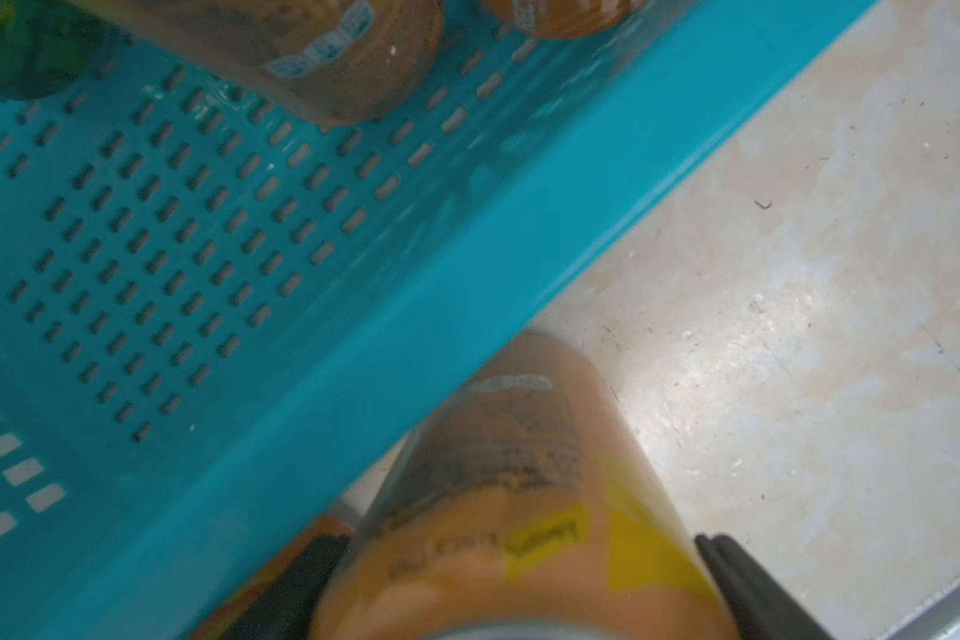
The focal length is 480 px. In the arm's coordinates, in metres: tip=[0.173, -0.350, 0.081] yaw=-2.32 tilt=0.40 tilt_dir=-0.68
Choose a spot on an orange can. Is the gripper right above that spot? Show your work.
Orange can: at (511, 438)
Spot straight below the gripper: (511, 417)
Offset right in the picture ≈ 0.001 m
Offset up in the picture ≈ 0.027 m (measured parallel to the ground, though from here the point appears below the landing spot)
Picture right, in the arm's axes = (cos(yaw), sin(yaw)) = (cos(-2.32), sin(-2.32)) = (-0.681, -0.732)
Picture up, in the arm's axes = (-sin(yaw), cos(yaw)) = (0.732, -0.681)
Move = offset right · picture right + offset up · picture up = 0.001 · (-0.681, -0.732) + 0.027 · (0.732, -0.681) = (0.019, -0.019) m
New position = tip + move = (0.173, -0.350) + (0.019, -0.019) = (0.192, -0.369) m
Length of the move = √(0.019² + (-0.019)²) = 0.027 m
Lined up (within 0.02 m)? 0.027 ≥ 0.02, so no
